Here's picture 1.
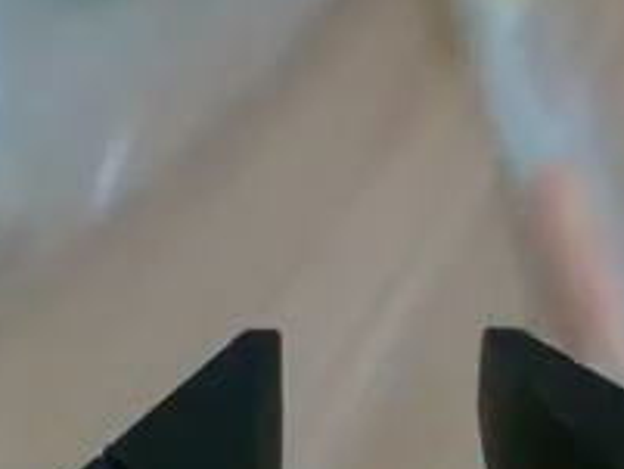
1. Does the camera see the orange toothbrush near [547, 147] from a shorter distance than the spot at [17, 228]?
No
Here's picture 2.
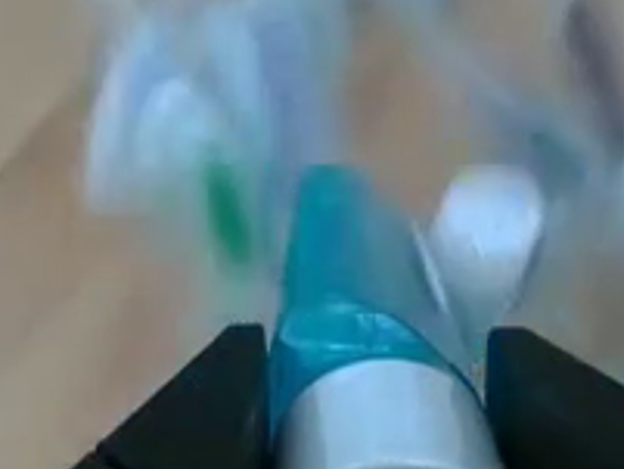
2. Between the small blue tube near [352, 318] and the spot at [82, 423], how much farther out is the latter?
188mm
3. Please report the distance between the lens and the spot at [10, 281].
305mm
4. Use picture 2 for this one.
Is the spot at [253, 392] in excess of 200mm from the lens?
No
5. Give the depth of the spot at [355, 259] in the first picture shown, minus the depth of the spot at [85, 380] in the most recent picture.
-84mm
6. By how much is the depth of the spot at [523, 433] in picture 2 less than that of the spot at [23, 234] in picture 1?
102mm
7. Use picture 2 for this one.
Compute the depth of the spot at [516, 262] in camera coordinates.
213mm
